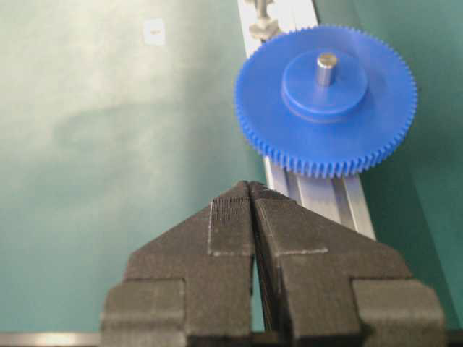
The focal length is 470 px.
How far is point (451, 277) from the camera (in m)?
0.297
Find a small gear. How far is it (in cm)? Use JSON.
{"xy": [319, 129], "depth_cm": 29.8}
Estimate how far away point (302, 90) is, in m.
0.303
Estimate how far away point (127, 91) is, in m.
0.398
